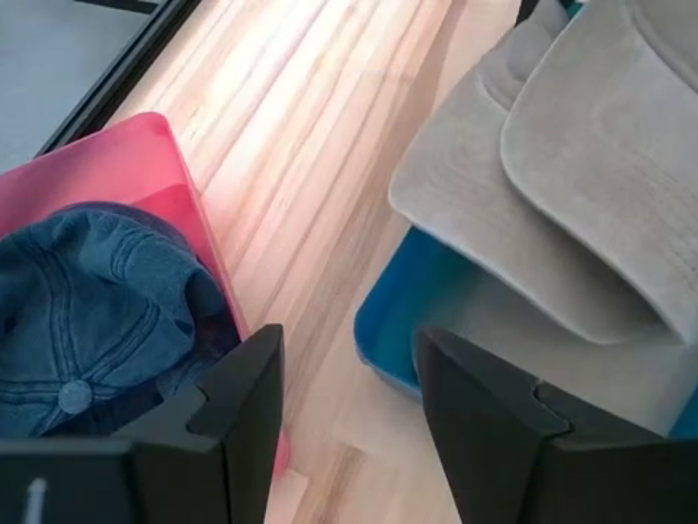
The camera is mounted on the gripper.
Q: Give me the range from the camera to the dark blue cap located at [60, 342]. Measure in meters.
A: 0.250
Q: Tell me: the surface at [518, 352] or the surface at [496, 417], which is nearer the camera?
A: surface at [496, 417]
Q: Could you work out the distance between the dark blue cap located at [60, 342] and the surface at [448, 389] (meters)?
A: 0.243
